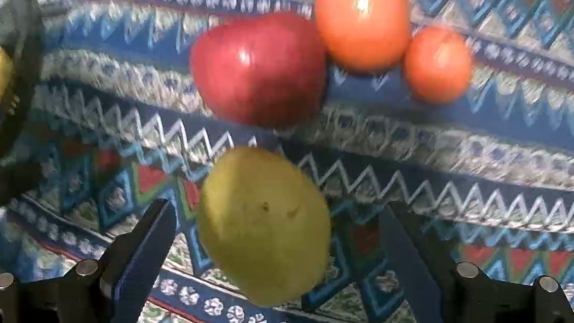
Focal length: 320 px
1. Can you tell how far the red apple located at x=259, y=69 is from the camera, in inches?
5.5
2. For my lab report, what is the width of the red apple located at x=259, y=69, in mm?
69
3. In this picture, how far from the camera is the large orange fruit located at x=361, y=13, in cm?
15.1
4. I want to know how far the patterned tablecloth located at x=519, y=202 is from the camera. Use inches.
6.0
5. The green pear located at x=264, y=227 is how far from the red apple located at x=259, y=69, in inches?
2.7
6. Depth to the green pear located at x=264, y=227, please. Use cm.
11.8
